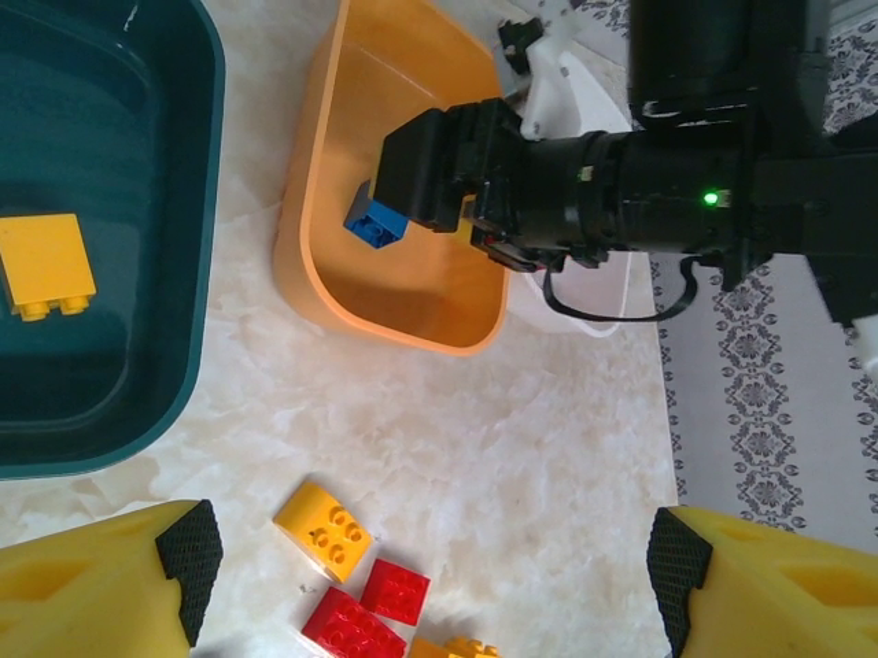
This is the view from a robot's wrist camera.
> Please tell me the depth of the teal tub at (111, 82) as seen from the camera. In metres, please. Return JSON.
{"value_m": 0.294}
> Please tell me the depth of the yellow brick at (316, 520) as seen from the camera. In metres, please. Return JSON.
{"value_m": 0.324}
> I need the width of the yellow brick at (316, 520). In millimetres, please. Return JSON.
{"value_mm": 33}
